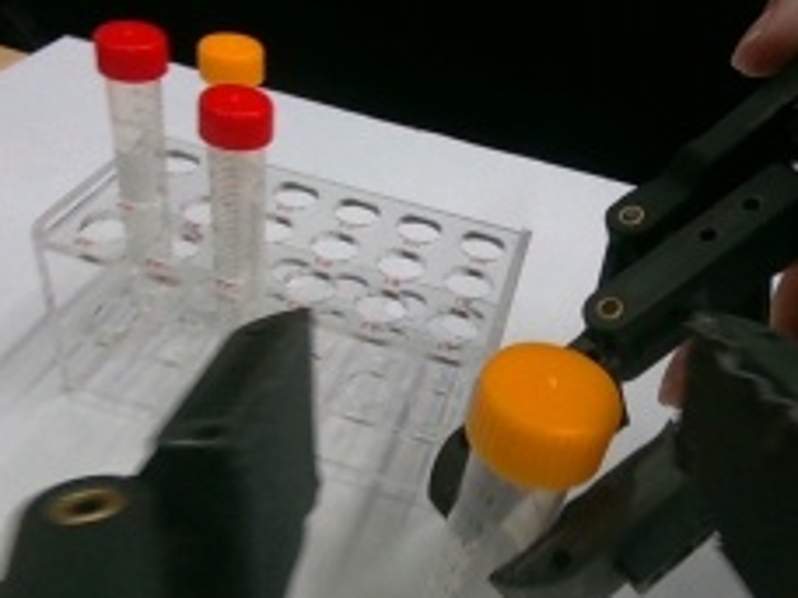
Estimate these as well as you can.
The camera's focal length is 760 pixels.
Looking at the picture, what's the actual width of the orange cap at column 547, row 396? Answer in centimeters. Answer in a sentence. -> The physical width of the orange cap at column 547, row 396 comes out to 2.0 cm.
